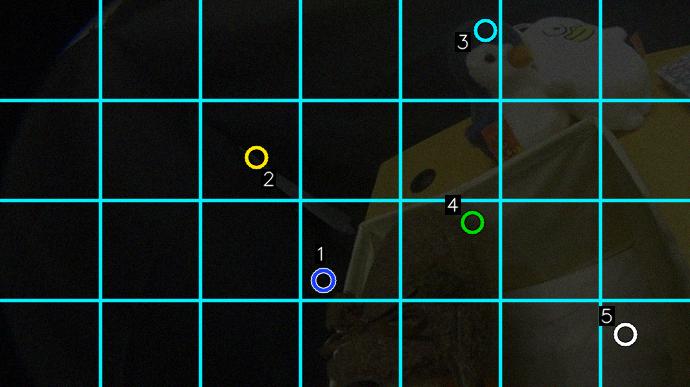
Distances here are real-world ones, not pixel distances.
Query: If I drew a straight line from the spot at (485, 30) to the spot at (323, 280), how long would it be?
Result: About 29.4 inches.
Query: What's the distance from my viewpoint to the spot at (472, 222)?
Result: About 8.1 inches.
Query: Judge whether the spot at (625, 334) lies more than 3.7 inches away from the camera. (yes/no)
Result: Yes.
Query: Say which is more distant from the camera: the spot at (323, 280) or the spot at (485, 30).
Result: The spot at (323, 280).
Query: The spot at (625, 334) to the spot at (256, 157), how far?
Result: About 37.7 inches.
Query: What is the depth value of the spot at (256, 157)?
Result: About 37.3 inches.
